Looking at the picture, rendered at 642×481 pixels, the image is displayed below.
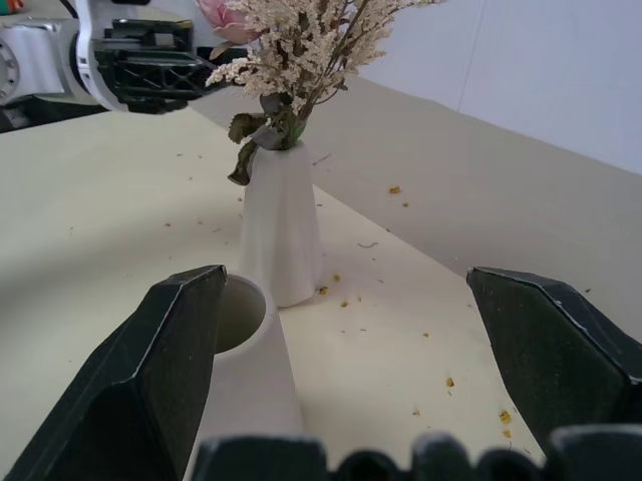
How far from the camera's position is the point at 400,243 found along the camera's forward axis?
17.04 inches

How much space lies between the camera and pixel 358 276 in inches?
15.37

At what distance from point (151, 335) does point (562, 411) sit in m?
0.072

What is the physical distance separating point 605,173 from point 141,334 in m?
0.692

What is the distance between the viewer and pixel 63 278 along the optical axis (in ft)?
1.240

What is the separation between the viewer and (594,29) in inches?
21.71

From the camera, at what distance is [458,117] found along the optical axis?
2.364 ft

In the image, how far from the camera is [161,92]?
259 mm

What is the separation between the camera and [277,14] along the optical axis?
0.200m

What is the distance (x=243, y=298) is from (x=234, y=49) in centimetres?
14.2

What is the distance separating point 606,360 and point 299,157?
24.8 centimetres

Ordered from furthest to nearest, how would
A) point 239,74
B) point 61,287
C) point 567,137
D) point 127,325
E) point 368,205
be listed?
point 567,137
point 368,205
point 61,287
point 239,74
point 127,325

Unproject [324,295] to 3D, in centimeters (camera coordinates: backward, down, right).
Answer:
(-36.9, 5.1, 0.9)

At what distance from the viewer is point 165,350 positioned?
0.066 m

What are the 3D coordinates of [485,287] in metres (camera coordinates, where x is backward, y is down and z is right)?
(-0.096, 0.011, 0.041)

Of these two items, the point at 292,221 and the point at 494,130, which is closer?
the point at 292,221

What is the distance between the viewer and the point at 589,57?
1.861 ft

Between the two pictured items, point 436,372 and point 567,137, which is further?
point 567,137

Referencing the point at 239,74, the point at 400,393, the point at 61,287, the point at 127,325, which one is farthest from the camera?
the point at 61,287

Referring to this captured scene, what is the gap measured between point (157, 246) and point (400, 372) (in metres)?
0.274

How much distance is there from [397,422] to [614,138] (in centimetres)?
56.8

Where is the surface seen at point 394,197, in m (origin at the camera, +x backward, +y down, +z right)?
(-0.501, -0.054, 0.100)

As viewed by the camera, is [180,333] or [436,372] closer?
[180,333]
